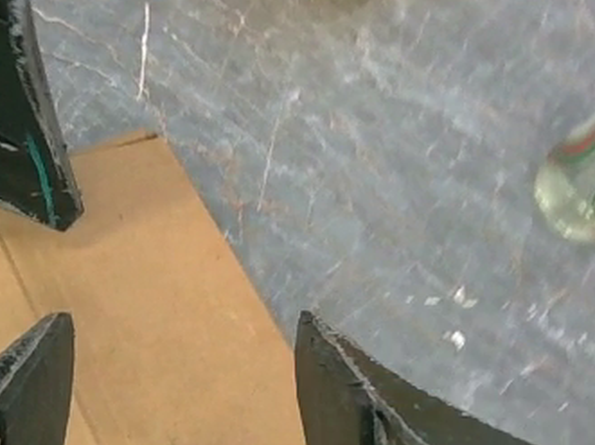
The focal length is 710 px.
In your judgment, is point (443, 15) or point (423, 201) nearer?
point (423, 201)

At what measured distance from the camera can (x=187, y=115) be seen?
1.251 feet

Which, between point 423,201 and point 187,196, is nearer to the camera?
point 187,196

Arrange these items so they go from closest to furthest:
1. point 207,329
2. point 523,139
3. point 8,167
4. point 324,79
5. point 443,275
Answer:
point 8,167
point 207,329
point 443,275
point 324,79
point 523,139

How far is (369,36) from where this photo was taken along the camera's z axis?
450 mm

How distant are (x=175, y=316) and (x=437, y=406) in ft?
0.62

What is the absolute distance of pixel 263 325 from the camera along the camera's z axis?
0.29 m

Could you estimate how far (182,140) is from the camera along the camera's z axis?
1.226 feet

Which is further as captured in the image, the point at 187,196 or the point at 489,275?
the point at 489,275

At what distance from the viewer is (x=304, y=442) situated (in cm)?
11.5

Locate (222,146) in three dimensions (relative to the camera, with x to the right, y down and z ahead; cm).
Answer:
(-4.1, -4.1, 38.0)

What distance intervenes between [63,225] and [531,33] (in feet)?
1.21

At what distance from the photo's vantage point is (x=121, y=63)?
1.255ft

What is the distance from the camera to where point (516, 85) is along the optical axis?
472 millimetres

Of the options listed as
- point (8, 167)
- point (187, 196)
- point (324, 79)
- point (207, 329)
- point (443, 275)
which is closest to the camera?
point (8, 167)

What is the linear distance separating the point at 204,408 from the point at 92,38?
22.6 centimetres

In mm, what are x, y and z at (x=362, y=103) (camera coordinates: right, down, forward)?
(36, -70, 425)

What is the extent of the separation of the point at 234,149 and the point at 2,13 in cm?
20.5

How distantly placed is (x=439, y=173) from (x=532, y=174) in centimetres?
6.2

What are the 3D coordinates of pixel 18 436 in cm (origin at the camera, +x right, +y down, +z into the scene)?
(-3.4, 2.6, 8.0)

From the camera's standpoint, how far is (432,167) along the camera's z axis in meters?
0.42

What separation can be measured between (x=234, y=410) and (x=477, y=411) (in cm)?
14.8

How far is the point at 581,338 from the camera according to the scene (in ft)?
1.31
